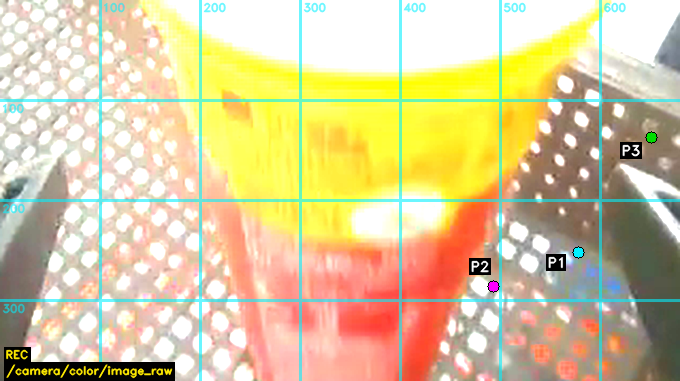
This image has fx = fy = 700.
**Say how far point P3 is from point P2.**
About 8.6 centimetres

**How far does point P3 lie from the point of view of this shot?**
About 29.7 centimetres

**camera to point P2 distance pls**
About 30.8 centimetres

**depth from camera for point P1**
About 31.8 centimetres

